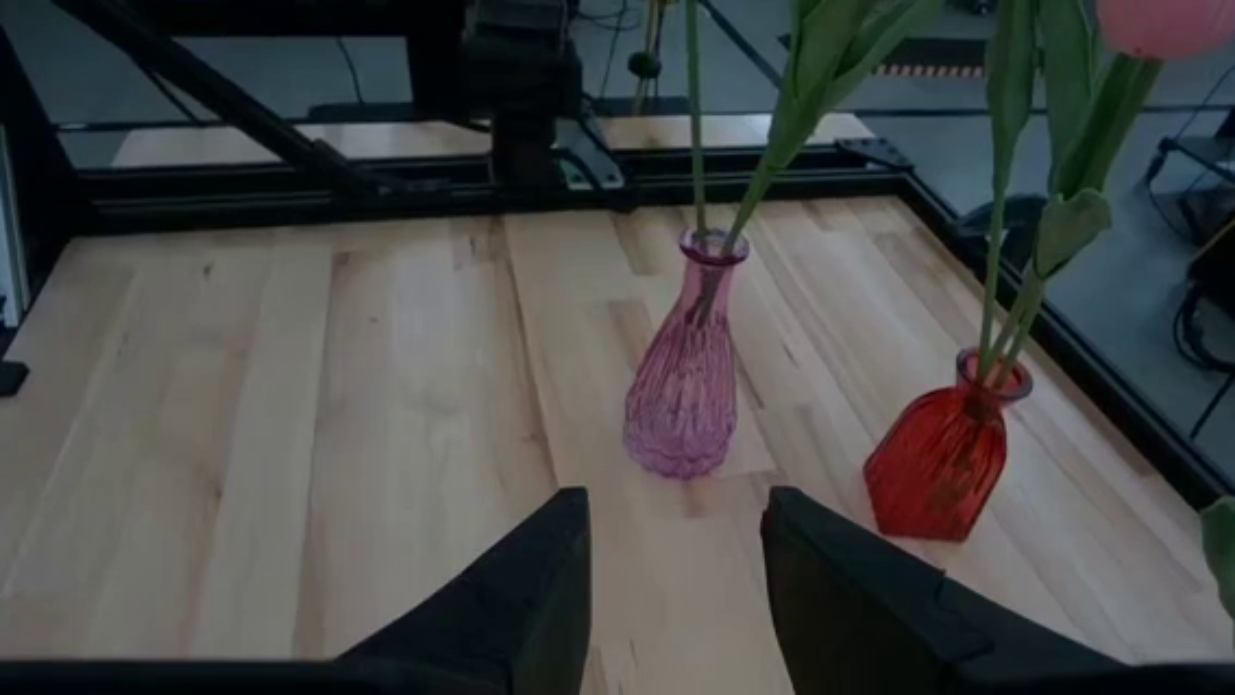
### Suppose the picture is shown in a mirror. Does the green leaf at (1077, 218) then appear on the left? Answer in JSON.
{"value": "yes"}

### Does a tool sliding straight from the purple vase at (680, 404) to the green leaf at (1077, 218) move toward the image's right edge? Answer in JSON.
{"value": "yes"}

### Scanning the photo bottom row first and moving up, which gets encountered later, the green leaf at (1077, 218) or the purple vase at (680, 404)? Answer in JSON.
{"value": "the green leaf"}

